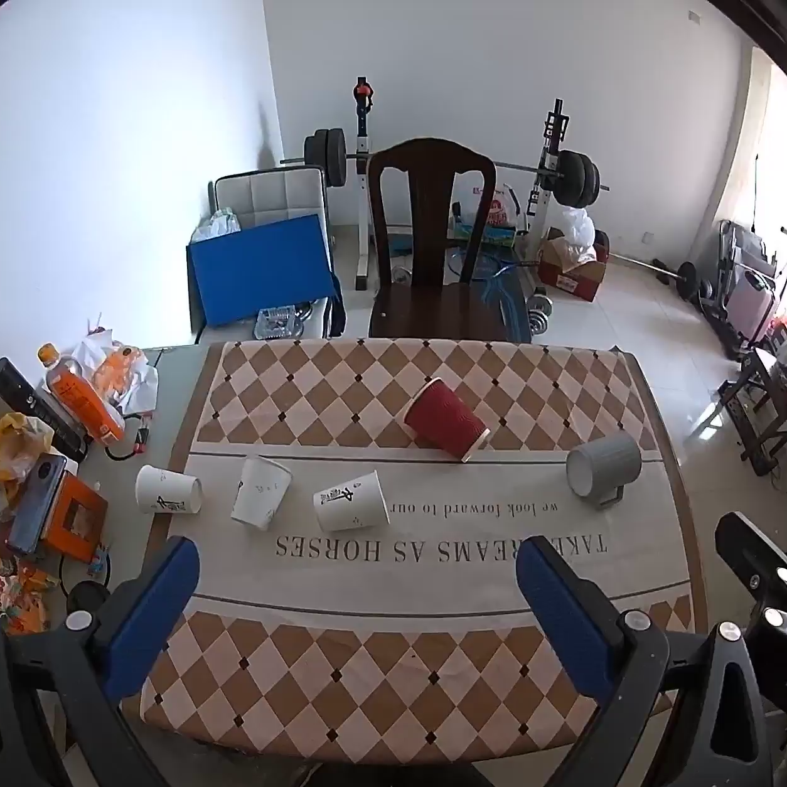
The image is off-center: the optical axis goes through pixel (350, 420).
Assuming the axes x right, y down, z forward, what is the location of the orange bottle in m relative to the camera? (-0.454, -0.074, 0.477)
